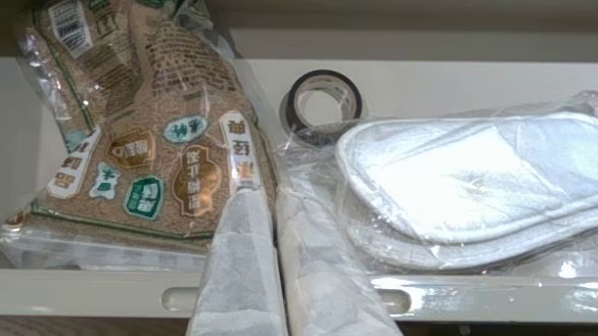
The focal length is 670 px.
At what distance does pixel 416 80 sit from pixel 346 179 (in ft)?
0.564

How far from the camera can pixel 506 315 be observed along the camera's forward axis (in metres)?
0.331

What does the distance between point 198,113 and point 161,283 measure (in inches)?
8.17

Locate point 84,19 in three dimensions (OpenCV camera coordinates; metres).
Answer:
(-0.184, -0.126, 0.564)

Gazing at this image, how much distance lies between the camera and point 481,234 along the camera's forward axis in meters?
0.509

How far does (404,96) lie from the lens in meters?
0.625

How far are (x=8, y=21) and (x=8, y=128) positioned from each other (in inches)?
4.00

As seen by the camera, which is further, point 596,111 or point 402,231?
point 596,111

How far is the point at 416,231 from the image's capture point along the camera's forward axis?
0.494 metres

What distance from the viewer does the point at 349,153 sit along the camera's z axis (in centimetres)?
51.5

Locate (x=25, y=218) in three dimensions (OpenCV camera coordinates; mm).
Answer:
(-201, 36, 467)

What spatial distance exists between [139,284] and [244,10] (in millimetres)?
369

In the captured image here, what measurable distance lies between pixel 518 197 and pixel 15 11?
0.459 m

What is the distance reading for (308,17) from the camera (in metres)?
0.635

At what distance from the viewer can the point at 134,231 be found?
0.473m

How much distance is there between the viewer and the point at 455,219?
50.8 cm

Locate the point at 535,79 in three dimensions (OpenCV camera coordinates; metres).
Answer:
(0.212, -0.079, 0.649)

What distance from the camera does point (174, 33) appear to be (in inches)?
20.86

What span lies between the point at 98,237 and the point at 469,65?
375 mm
